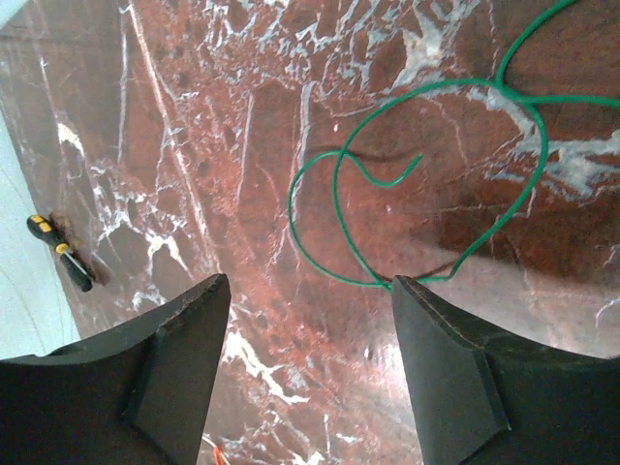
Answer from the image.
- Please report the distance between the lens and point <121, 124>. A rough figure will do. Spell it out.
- twelve inches
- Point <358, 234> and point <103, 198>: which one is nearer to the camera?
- point <358, 234>
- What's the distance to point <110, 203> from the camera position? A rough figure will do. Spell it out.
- fifteen inches
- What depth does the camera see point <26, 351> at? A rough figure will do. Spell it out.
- twenty-five inches
